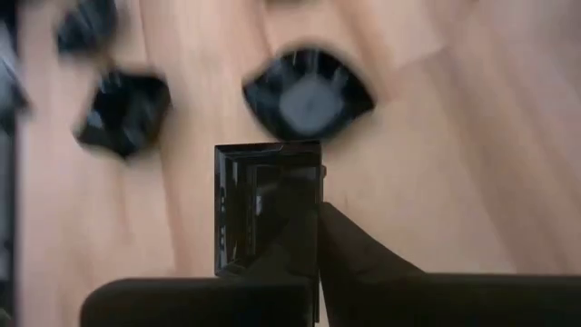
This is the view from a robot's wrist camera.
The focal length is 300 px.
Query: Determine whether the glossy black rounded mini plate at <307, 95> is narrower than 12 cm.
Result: yes
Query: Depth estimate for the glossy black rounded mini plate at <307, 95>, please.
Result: 9.1 in
